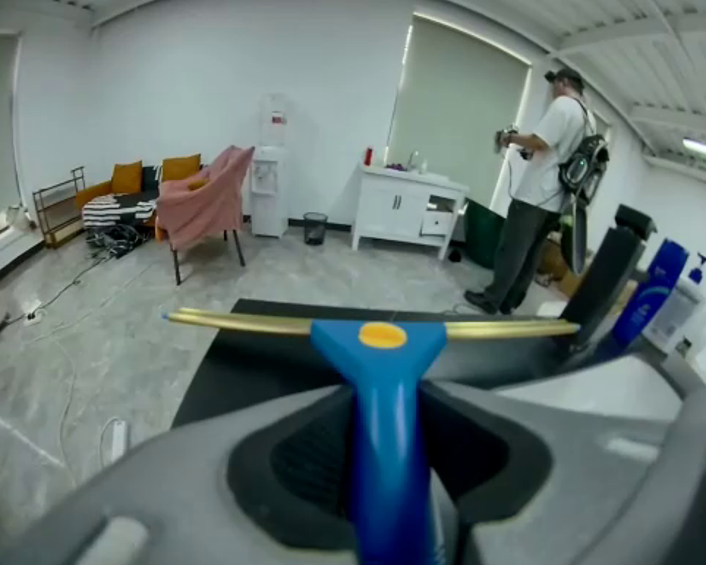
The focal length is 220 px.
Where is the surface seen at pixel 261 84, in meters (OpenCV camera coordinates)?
(-0.821, -1.659, 1.425)

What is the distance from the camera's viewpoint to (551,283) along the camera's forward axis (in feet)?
5.987

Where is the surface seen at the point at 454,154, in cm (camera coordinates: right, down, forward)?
(99.0, -128.3, 185.6)

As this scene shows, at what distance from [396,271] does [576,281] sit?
189.2 centimetres

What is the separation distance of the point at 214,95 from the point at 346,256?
1882mm

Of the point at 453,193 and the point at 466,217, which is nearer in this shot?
the point at 453,193

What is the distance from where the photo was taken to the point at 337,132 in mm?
1697

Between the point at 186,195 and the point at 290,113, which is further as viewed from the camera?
the point at 290,113

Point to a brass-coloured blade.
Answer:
(239, 325)

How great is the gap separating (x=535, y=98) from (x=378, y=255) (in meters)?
2.425

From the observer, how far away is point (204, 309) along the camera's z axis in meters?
1.100

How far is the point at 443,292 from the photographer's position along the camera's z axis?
59.95 inches

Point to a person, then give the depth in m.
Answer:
(545,185), 0.860 m

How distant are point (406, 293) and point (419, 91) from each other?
1.823 m

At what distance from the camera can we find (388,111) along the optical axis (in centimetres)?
161.7

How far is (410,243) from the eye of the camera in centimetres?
216.9

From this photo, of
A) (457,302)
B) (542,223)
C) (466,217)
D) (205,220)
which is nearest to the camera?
(542,223)

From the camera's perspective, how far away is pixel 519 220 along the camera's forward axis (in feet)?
3.303

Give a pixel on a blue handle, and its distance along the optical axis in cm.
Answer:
(387, 463), 7.7 cm

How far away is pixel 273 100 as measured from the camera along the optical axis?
4.477 feet
